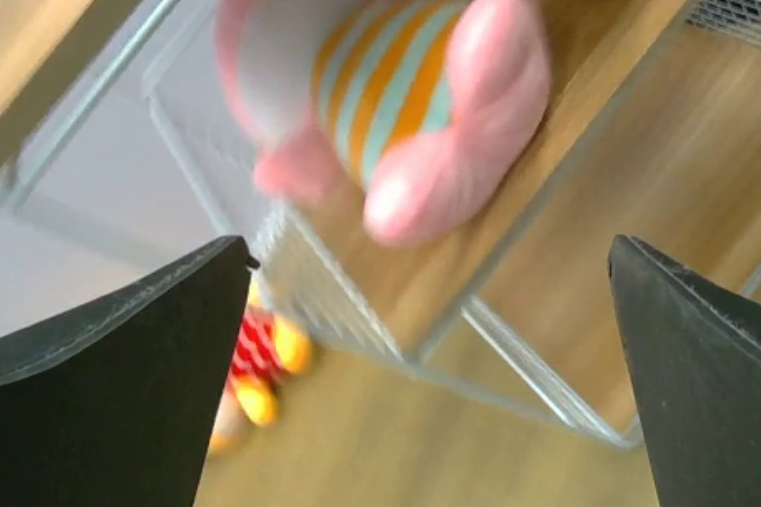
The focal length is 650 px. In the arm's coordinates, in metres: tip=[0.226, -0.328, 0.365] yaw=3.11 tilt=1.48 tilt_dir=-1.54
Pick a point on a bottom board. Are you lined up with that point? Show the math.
Bottom board: pixel (726, 132)
Where the gripper would land if lowered vertically: (758, 469)
Offset right in the picture ≈ 0.038 m (measured in the arm's xy plane; from this camera angle, the point appears left of the landing spot)
Offset up in the picture ≈ 0.226 m
Picture right, in the arm's axes = (cos(yaw), sin(yaw)) = (cos(3.11), sin(3.11)) = (-1.000, 0.032)
Picture up, in the arm's axes = (-sin(yaw), cos(yaw)) = (-0.032, -1.000)
Move = offset right · picture right + offset up · picture up = 0.038 · (-1.000, 0.032) + 0.226 · (-0.032, -1.000) = (-0.045, -0.225) m
New position = tip + move = (0.226, -0.328) + (-0.045, -0.225) = (0.181, -0.553) m
Length of the move = √((-0.045)² + (-0.225)²) = 0.229 m
Lined up (within 0.02 m)? 0.229 ≥ 0.02, so no
